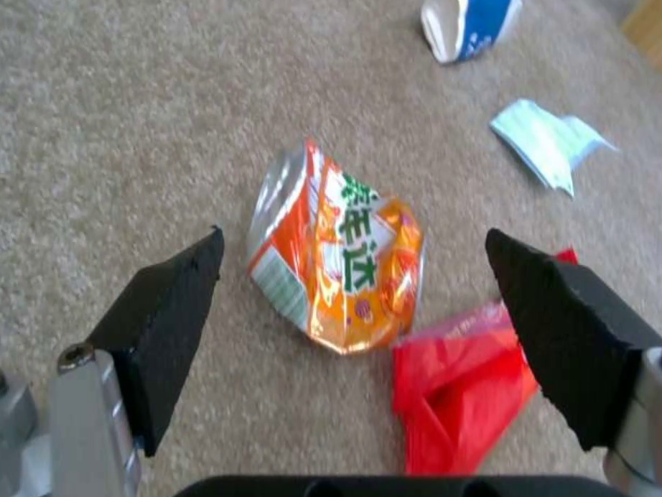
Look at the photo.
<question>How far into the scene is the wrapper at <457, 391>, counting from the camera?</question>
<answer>198 millimetres</answer>
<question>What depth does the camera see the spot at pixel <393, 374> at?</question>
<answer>223 millimetres</answer>
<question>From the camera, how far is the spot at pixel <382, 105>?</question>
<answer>334 millimetres</answer>
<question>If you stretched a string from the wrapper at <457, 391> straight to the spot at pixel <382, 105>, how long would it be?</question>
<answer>214 millimetres</answer>
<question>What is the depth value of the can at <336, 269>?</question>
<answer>210 millimetres</answer>
